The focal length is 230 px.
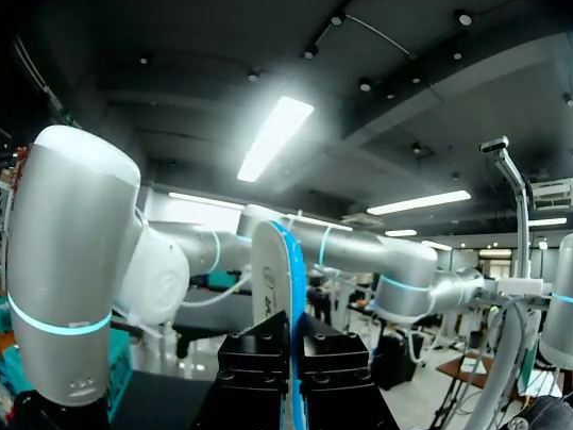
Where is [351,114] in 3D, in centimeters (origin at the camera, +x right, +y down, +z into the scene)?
(84.1, -134.2, 268.6)

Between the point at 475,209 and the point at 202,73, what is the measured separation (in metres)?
6.63

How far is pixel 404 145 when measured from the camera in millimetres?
3269

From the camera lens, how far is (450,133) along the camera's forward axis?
8.373 feet

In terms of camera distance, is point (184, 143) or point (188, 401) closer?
point (188, 401)

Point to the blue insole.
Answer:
[296,281]

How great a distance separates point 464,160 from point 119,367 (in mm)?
4801

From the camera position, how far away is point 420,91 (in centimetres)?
159.8

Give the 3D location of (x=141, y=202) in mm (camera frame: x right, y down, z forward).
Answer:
(-3793, -400, 5044)

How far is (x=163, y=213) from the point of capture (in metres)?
5.37

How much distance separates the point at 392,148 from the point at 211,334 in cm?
372.8

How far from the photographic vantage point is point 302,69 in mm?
2104

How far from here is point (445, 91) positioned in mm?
1441

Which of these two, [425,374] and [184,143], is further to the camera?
[184,143]

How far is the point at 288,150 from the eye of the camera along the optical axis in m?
3.91

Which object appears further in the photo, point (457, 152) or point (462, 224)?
point (462, 224)

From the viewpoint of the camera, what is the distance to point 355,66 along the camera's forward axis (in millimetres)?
1908

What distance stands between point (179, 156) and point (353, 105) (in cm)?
402.8
